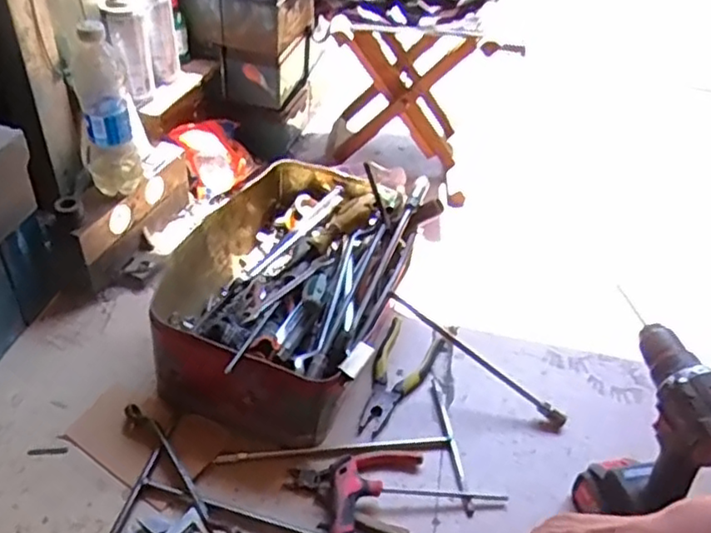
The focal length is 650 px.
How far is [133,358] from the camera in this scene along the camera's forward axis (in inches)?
32.96

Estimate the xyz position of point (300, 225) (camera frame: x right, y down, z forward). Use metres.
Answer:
(-0.083, -0.062, 0.989)

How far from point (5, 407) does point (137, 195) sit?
0.337 metres

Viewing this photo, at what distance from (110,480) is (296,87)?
83.7 cm

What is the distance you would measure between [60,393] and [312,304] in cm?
34.3

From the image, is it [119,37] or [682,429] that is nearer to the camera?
[682,429]

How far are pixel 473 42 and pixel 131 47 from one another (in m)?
0.505

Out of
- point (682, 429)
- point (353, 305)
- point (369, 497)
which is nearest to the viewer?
point (682, 429)

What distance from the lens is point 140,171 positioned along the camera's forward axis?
933 mm

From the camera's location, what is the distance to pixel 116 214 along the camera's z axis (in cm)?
90.5

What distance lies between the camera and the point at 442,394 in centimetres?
83.9

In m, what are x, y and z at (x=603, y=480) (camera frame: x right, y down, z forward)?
(0.268, 0.232, 0.706)

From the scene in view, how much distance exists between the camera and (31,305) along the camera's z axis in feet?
2.850

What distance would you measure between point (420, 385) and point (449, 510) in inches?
6.80

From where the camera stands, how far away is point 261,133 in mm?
1223

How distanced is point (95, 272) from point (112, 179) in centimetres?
13.4

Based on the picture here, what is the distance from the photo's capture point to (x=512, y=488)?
0.751 metres

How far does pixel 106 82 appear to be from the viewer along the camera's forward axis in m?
0.823

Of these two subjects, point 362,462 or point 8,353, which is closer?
point 362,462

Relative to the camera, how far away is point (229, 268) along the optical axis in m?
0.958

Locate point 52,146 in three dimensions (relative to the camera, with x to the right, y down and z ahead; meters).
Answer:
(-0.410, -0.162, 0.882)

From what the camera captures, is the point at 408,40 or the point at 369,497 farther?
the point at 408,40

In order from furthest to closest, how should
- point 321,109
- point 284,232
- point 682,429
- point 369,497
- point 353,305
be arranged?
point 321,109 → point 284,232 → point 353,305 → point 369,497 → point 682,429
